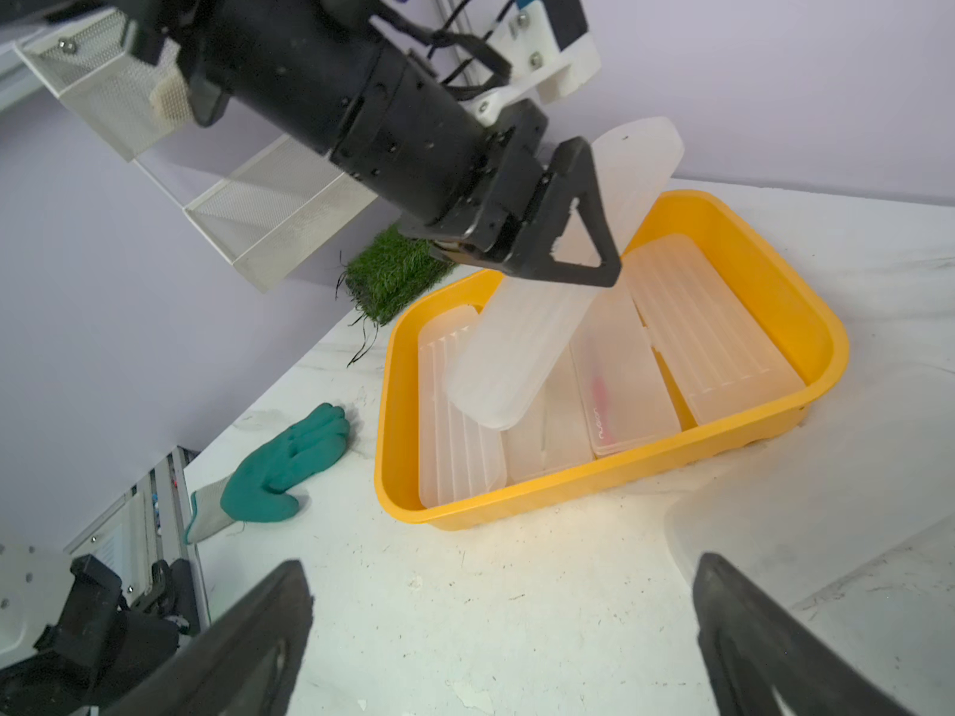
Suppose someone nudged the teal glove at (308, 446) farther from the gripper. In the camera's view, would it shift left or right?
left
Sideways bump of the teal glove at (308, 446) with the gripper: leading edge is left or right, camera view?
left
